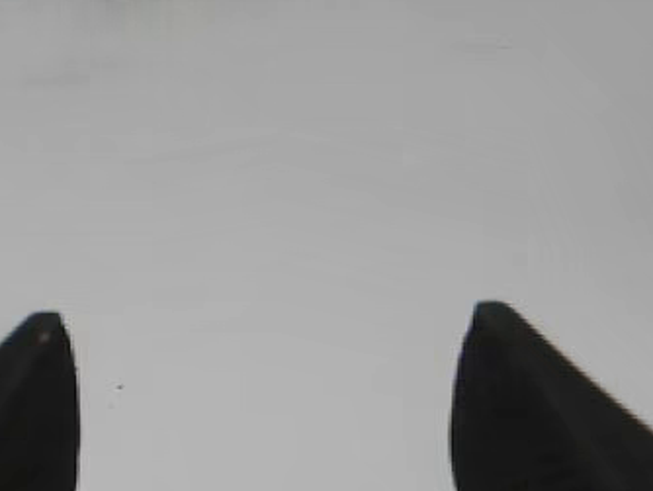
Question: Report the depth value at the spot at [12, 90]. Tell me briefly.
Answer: Estimated at 38.4 centimetres.

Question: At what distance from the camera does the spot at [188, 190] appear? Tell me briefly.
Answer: 35.6 centimetres.

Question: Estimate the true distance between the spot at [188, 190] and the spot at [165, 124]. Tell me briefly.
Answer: They're about 3.5 centimetres apart.

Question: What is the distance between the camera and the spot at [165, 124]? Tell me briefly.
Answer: It's about 37.4 centimetres away.

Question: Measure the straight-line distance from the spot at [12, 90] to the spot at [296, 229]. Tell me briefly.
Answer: I get 13.6 centimetres.

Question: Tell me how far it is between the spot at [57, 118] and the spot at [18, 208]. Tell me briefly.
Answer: Roughly 4.5 centimetres in a straight line.

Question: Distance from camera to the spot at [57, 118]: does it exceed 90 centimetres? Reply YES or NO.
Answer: NO

